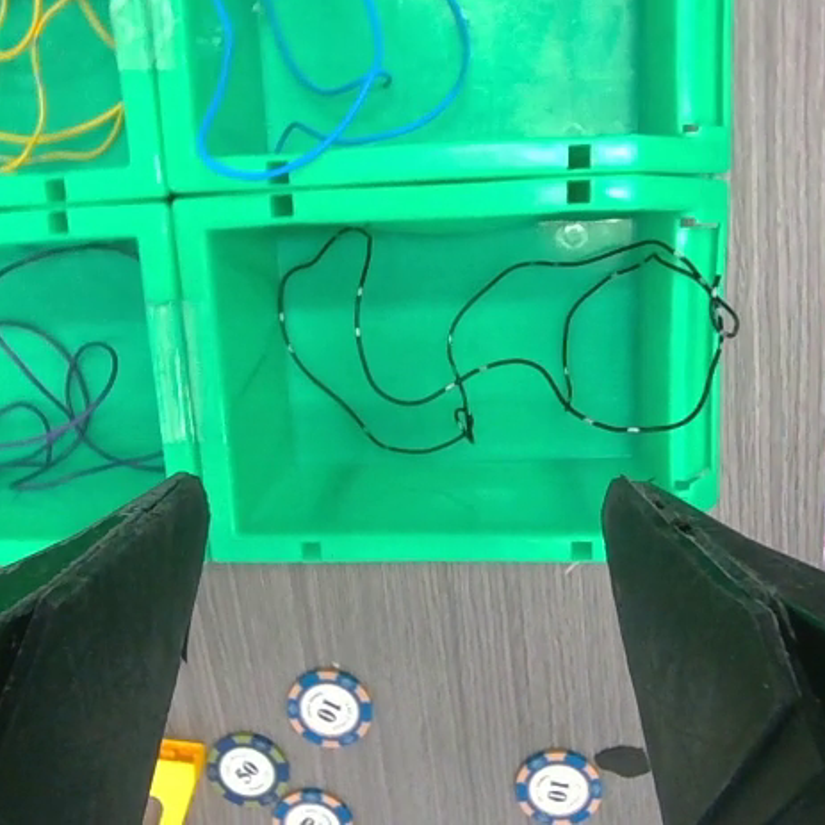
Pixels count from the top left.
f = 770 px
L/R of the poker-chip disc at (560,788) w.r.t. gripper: right
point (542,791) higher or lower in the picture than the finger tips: lower
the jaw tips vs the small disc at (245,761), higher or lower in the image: higher
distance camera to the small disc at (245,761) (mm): 367
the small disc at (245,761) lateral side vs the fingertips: left
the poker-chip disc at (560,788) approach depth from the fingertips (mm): 9
